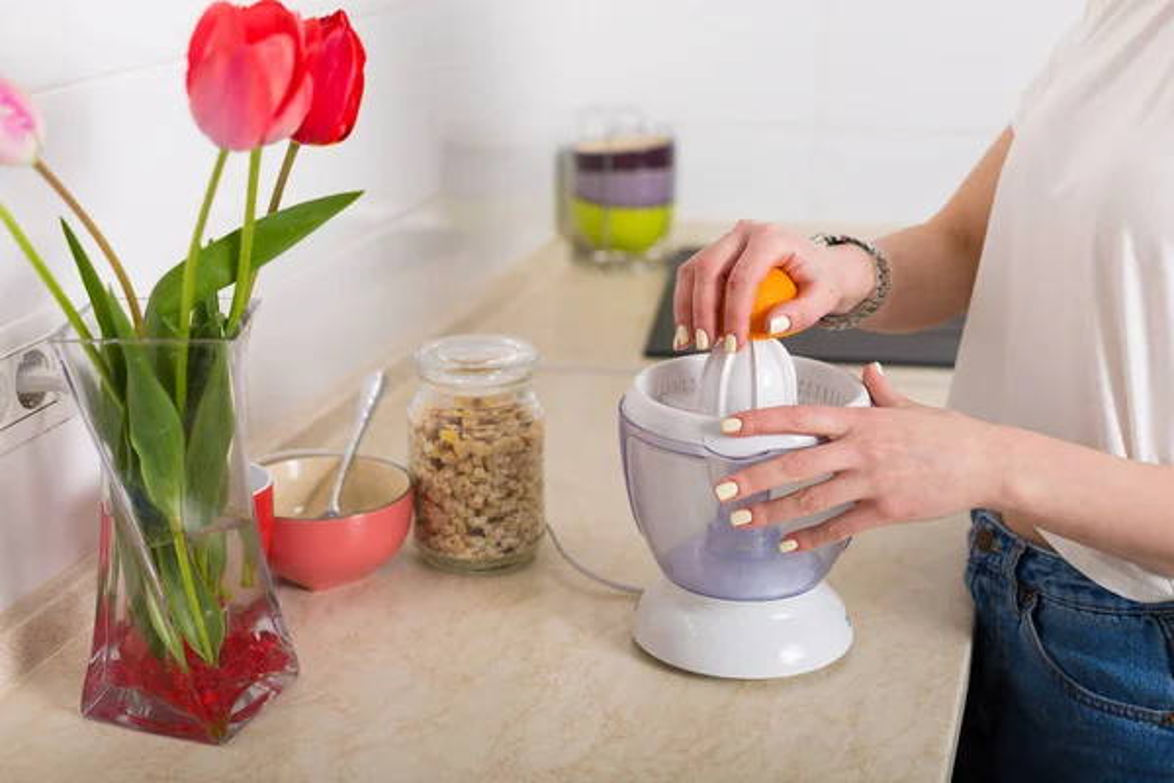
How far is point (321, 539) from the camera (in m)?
1.178
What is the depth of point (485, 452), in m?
1.194
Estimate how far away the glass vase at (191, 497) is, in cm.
96.2
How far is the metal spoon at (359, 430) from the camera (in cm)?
125.2
